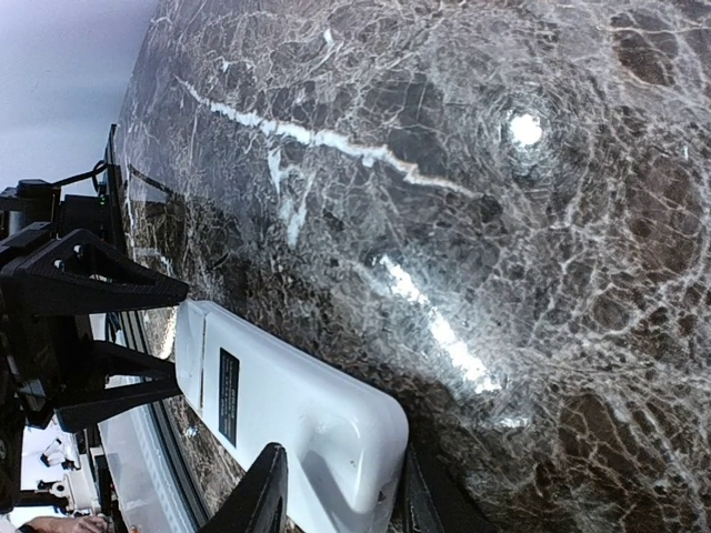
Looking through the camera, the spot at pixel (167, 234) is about 25 centimetres away.
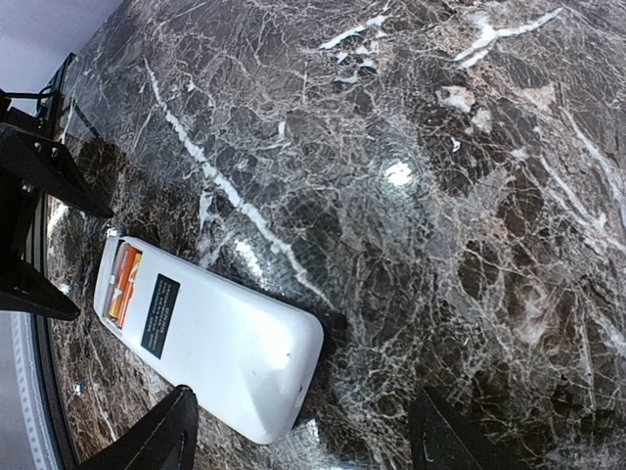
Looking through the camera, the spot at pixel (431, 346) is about 11 centimetres away.
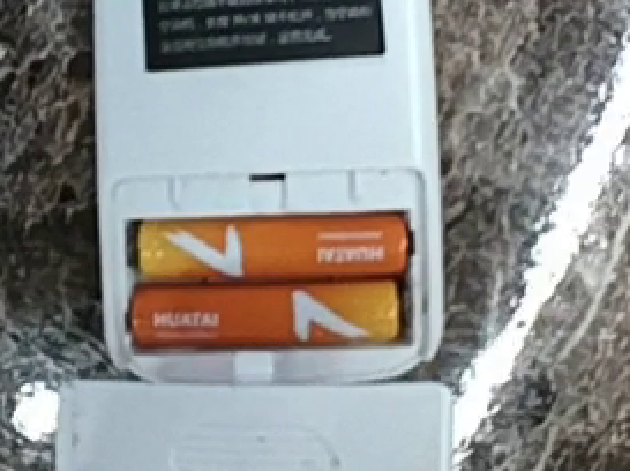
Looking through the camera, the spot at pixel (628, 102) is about 14 centimetres away.
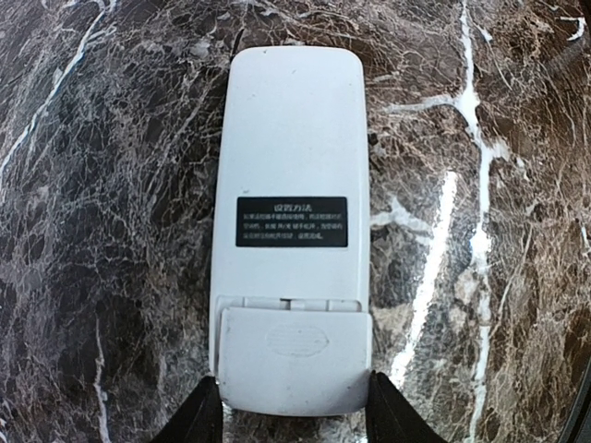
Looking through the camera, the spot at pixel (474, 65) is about 13 centimetres away.
